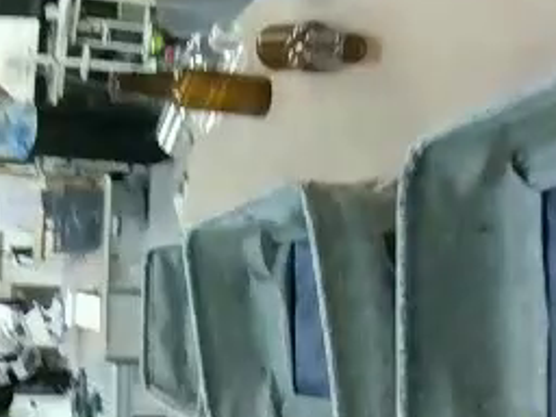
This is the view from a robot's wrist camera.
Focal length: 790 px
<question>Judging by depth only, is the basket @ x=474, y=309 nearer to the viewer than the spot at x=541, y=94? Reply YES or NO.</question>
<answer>NO</answer>
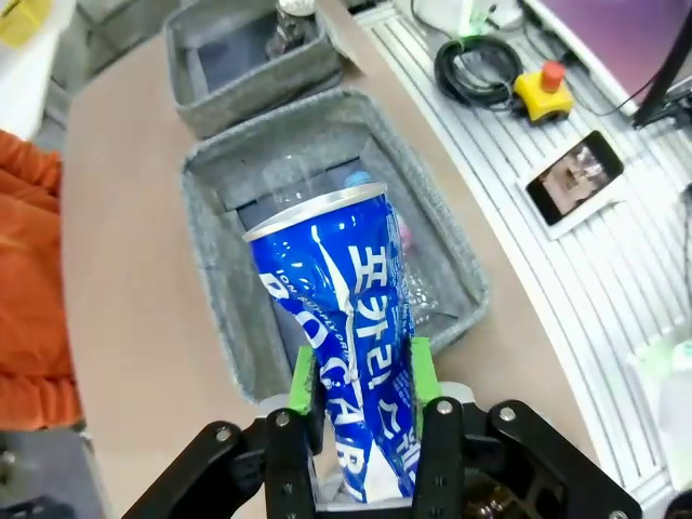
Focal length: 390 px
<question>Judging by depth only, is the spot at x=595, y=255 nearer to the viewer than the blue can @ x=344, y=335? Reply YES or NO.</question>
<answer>NO</answer>
